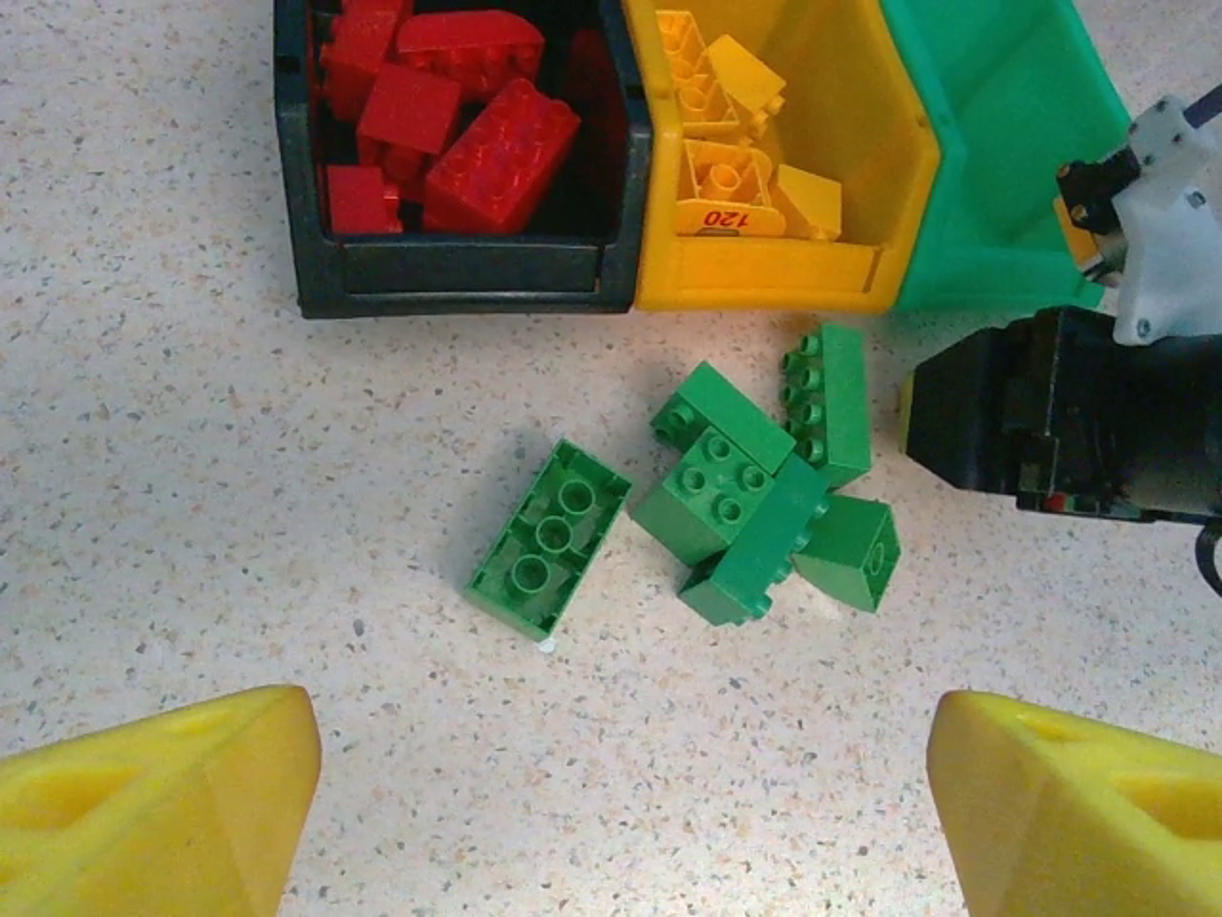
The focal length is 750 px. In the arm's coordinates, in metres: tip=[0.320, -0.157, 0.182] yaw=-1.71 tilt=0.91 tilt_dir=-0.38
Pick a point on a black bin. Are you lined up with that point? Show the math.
Black bin: at (459, 268)
Where the gripper would land if lowered vertically: (467, 755)
Gap right in the image ≈ -0.022 m
Gap up in the image ≈ 0.158 m
Image right, in the arm's axes = (cos(yaw), sin(yaw)) = (cos(-1.71), sin(-1.71)) = (-0.139, -0.990)
Image up, in the arm's axes = (-sin(yaw), cos(yaw)) = (0.990, -0.139)
Move = gap right · image right + gap up · image up = -0.022 · (-0.139, -0.990) + 0.158 · (0.990, -0.139) = (0.159, 0.000) m
Target = tip + move = (0.320, -0.157) + (0.159, 0.000) = (0.479, -0.157) m
Length of the move = √(0.159² + 0.000²) = 0.159 m
Lined up (within 0.02 m)? 0.159 ≥ 0.02, so no
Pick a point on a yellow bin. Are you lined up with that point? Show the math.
Yellow bin: at (764, 268)
Where the gripper would land if lowered vertically: (467, 755)
Gap right in the image ≈ 0.097 m
Gap up in the image ≈ 0.182 m
Image right, in the arm's axes = (cos(yaw), sin(yaw)) = (cos(-1.71), sin(-1.71)) = (-0.139, -0.990)
Image up, in the arm's axes = (-sin(yaw), cos(yaw)) = (0.990, -0.139)
Move = gap right · image right + gap up · image up = 0.097 · (-0.139, -0.990) + 0.182 · (0.990, -0.139) = (0.167, -0.121) m
Target = tip + move = (0.320, -0.157) + (0.167, -0.121) = (0.487, -0.278) m
Length of the move = √(0.167² + (-0.121)²) = 0.206 m
Lined up (within 0.02 m)? 0.206 ≥ 0.02, so no
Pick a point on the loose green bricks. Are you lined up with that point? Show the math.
Loose green bricks: at (755, 497)
Where the gripper would land if lowered vertically: (467, 755)
Gap right in the image ≈ 0.088 m
Gap up in the image ≈ 0.086 m
Image right, in the arm's axes = (cos(yaw), sin(yaw)) = (cos(-1.71), sin(-1.71)) = (-0.139, -0.990)
Image up, in the arm's axes = (-sin(yaw), cos(yaw)) = (0.990, -0.139)
Move = gap right · image right + gap up · image up = 0.088 · (-0.139, -0.990) + 0.086 · (0.990, -0.139) = (0.073, -0.099) m
Target = tip + move = (0.320, -0.157) + (0.073, -0.099) = (0.393, -0.256) m
Length of the move = √(0.073² + (-0.099)²) = 0.123 m
Lined up (within 0.02 m)? 0.123 ≥ 0.02, so no
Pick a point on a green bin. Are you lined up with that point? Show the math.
Green bin: at (993, 115)
Where the gripper would land if lowered vertically: (467, 755)
Gap right in the image ≈ 0.249 m
Gap up in the image ≈ 0.325 m
Image right, in the arm's axes = (cos(yaw), sin(yaw)) = (cos(-1.71), sin(-1.71)) = (-0.139, -0.990)
Image up, in the arm's axes = (-sin(yaw), cos(yaw)) = (0.990, -0.139)
Move = gap right · image right + gap up · image up = 0.249 · (-0.139, -0.990) + 0.325 · (0.990, -0.139) = (0.287, -0.292) m
Target = tip + move = (0.320, -0.157) + (0.287, -0.292) = (0.607, -0.449) m
Length of the move = √(0.287² + (-0.292)²) = 0.409 m
Lined up (within 0.02 m)? 0.409 ≥ 0.02, so no
